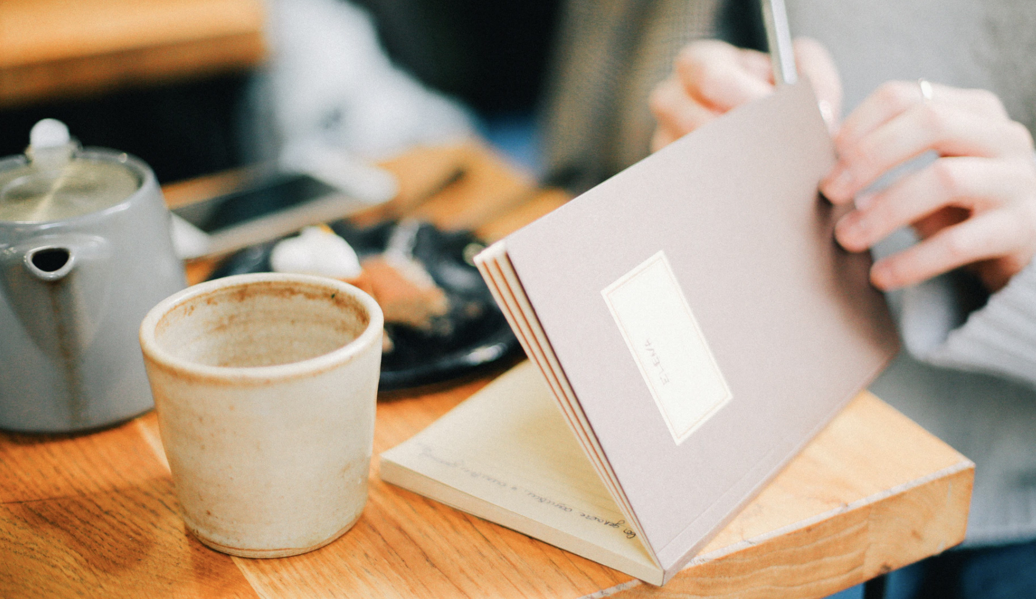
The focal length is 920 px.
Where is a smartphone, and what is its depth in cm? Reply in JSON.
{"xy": [259, 212], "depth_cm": 57.0}
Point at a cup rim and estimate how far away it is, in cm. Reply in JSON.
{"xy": [258, 370], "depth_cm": 27.3}
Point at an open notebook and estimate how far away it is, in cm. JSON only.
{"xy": [677, 338], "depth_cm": 31.7}
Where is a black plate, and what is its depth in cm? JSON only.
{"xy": [449, 333], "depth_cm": 45.3}
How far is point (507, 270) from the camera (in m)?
0.272
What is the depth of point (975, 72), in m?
0.585
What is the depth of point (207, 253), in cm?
52.2
